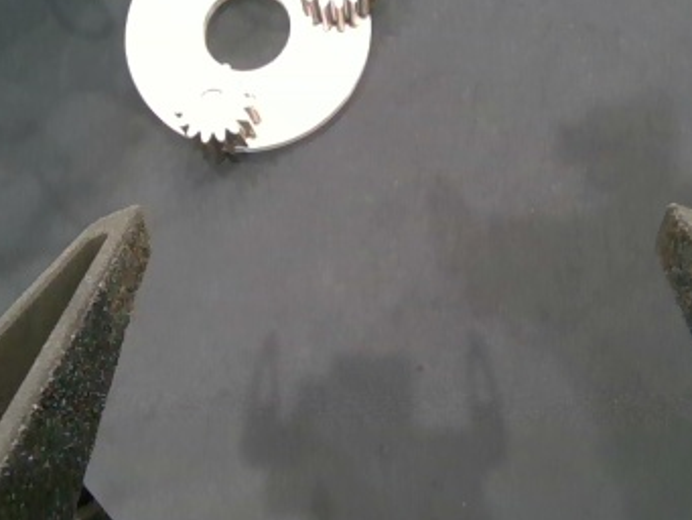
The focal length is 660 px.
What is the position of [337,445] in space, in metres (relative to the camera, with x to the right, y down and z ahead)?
(-0.004, 0.095, 0.337)

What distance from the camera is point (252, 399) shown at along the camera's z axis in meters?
0.343

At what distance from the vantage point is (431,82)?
360mm

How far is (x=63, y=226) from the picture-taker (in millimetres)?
363

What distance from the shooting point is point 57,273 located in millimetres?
101

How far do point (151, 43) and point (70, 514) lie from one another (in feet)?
1.064

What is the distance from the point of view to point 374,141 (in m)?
0.358

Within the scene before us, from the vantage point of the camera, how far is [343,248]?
0.351 meters

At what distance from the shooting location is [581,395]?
0.333 metres

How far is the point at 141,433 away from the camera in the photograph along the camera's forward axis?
344 mm

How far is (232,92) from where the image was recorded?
0.334 metres

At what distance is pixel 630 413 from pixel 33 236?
33.0 cm

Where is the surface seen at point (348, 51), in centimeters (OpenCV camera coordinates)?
(0.1, -11.3, 35.9)

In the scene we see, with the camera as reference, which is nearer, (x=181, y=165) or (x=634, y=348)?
(x=634, y=348)

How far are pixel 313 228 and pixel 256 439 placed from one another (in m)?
0.114

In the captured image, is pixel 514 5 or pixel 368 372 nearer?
pixel 368 372

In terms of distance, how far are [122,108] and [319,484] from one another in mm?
231

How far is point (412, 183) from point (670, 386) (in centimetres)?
16.6

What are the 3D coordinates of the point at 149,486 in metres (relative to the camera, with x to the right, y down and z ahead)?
(-0.102, 0.117, 0.340)

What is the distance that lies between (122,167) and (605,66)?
0.885 feet

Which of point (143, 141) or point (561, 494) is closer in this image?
point (561, 494)
